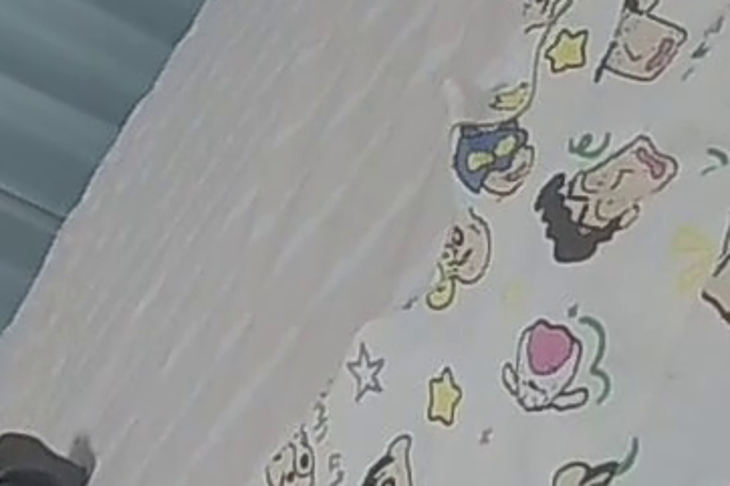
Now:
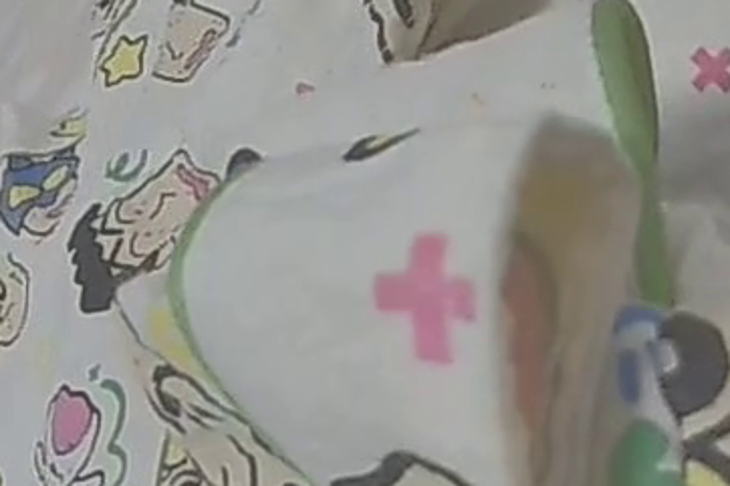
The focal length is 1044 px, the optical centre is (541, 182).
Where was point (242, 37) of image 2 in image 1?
[708, 51]
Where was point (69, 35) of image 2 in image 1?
[482, 15]
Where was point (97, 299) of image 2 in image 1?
[573, 252]
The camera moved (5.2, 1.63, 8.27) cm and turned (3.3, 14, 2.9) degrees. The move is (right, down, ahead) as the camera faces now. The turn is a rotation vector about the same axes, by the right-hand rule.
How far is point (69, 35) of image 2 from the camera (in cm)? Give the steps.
Match in image 1: (482, 15)
Lens distortion: too large to triangulate
Depth: about 49.6 cm
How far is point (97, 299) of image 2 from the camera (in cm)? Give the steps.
Match in image 1: (573, 252)
Lens distortion: too large to triangulate
Depth: about 29.9 cm
